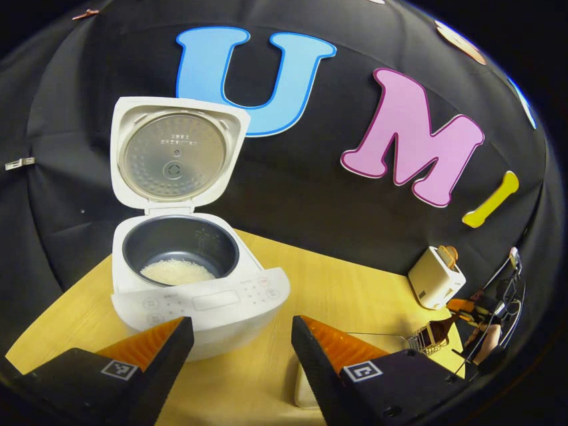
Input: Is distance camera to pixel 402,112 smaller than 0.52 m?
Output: Yep.
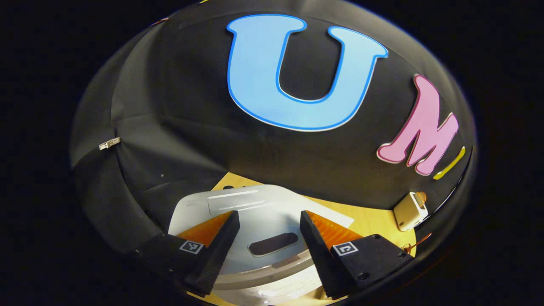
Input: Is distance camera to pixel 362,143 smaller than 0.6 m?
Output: Yep.
